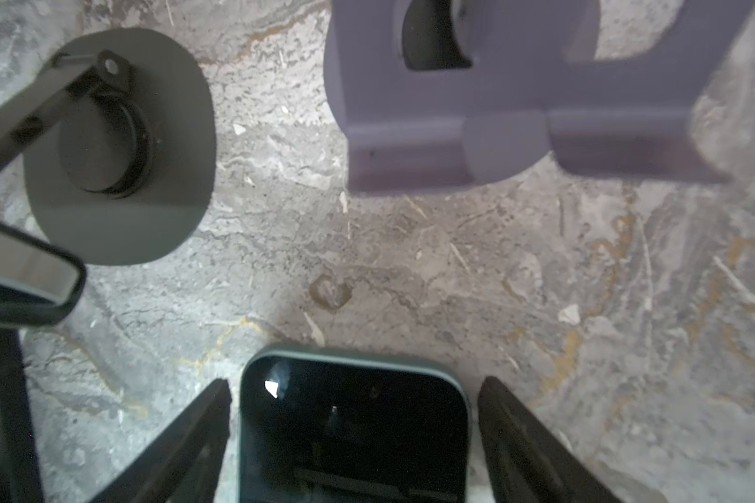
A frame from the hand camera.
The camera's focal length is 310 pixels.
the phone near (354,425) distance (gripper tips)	0.9 cm.
